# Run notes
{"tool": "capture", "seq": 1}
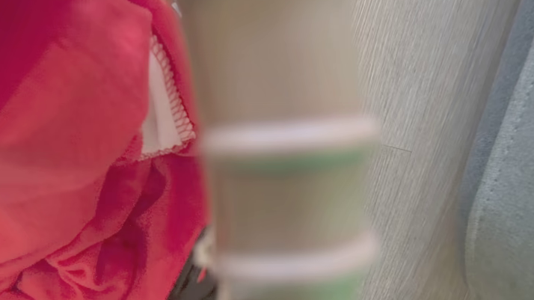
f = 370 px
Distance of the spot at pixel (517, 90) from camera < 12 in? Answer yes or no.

Yes

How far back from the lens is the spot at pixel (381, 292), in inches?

14.1

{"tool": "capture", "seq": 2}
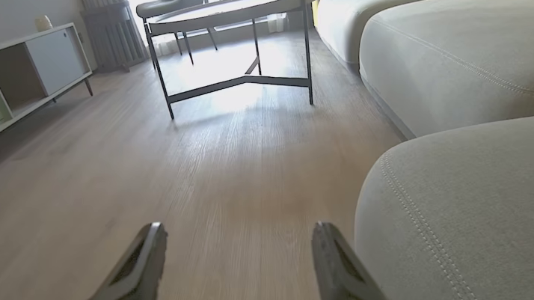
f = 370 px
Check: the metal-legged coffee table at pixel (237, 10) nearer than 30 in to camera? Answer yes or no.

No

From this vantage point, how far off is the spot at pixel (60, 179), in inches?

54.5

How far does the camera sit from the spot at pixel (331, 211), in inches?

36.3

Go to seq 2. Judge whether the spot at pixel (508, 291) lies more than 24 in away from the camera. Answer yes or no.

No

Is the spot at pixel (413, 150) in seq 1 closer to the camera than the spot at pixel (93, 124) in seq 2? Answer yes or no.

Yes

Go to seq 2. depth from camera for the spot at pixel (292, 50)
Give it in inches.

97.2

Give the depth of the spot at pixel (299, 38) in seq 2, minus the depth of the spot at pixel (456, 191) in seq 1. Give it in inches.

93.8

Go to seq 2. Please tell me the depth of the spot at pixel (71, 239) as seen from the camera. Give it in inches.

39.5

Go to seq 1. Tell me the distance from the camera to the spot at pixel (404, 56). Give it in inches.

13.1

